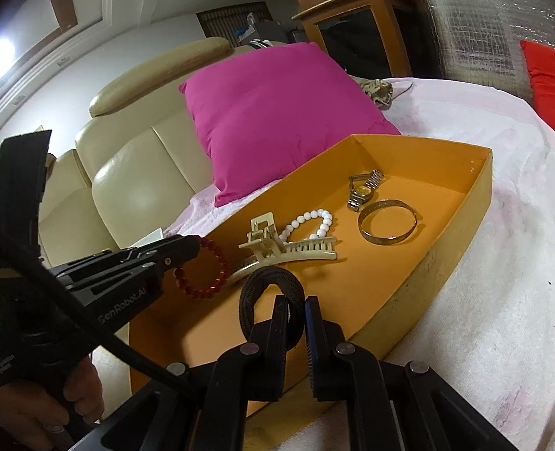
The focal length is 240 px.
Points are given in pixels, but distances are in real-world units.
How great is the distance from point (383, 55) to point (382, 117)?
1.590 feet

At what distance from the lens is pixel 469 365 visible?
0.09m

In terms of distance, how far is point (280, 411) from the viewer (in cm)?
9.1

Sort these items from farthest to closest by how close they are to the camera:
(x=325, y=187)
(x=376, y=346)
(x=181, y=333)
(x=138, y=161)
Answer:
(x=138, y=161) → (x=325, y=187) → (x=181, y=333) → (x=376, y=346)

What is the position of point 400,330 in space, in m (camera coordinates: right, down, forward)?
(0.077, 0.065, 0.124)

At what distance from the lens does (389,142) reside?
258 millimetres

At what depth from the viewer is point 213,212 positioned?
43.4 cm

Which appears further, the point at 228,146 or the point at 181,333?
the point at 228,146

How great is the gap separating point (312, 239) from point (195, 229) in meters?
0.26

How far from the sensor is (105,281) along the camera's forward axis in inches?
3.71

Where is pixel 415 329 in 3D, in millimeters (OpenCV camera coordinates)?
(94, 71, 133)

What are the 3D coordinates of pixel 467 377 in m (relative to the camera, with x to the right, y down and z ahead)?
(0.116, 0.093, 0.089)

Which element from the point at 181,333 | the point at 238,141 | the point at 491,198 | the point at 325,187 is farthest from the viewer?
the point at 238,141

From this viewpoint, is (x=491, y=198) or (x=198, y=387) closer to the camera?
(x=198, y=387)

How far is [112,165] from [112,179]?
0.130 feet

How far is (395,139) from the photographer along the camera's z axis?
246mm

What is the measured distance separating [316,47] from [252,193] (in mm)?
428

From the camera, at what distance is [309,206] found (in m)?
0.30

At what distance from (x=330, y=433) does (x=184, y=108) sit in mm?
668

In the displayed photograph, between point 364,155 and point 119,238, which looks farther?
point 119,238

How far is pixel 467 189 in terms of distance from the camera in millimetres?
190

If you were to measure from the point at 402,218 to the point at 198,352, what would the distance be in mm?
240

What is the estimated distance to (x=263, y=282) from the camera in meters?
0.13
